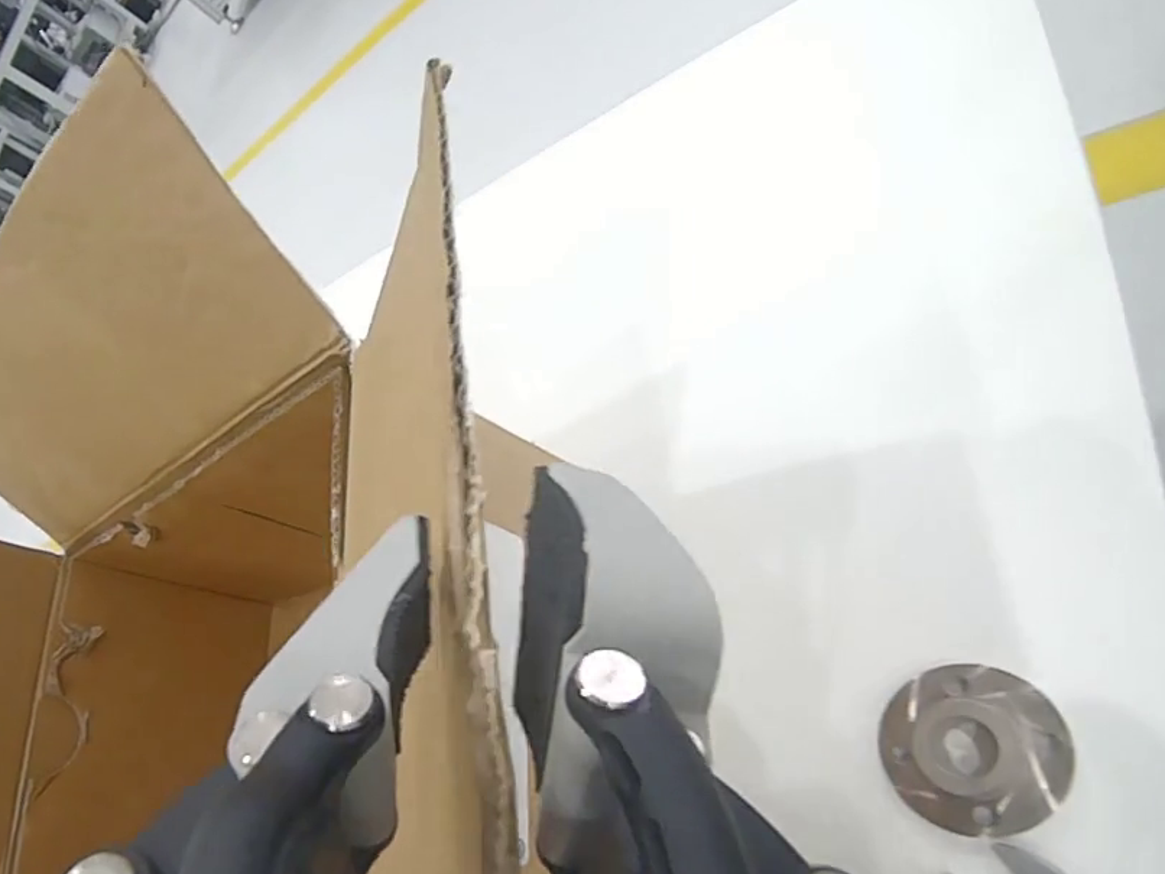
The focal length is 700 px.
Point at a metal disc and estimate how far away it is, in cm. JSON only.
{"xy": [977, 744], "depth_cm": 22.0}
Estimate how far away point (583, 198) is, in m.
0.43
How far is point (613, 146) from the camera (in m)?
0.42
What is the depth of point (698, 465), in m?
0.32
